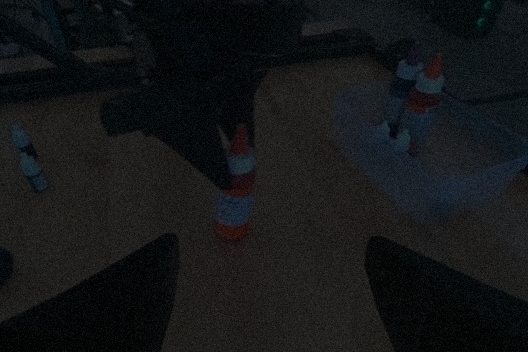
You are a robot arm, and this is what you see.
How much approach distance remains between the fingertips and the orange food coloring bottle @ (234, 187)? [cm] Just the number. 21
